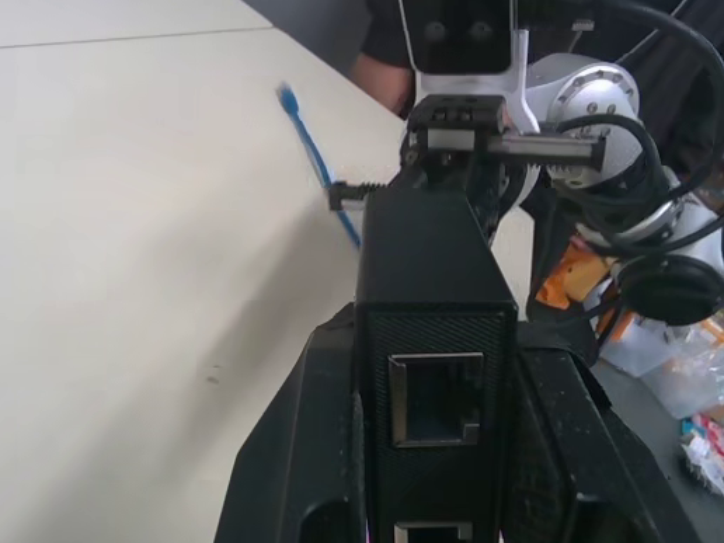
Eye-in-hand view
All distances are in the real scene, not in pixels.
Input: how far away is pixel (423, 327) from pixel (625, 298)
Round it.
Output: 14 inches
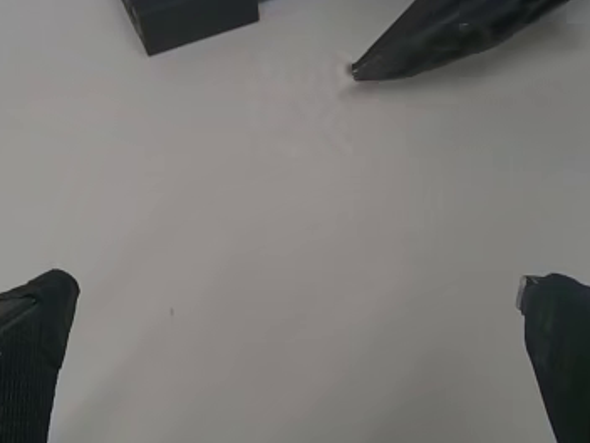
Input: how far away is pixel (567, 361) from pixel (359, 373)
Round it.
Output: 3 inches
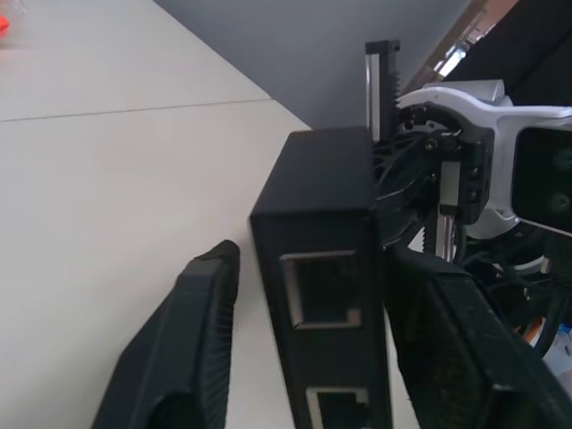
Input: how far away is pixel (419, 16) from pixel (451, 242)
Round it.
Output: 31 inches
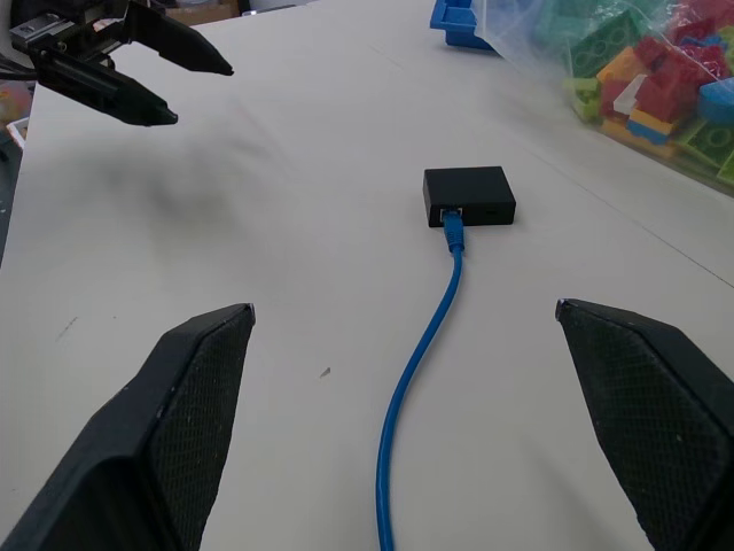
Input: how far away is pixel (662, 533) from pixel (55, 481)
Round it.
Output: 3 inches
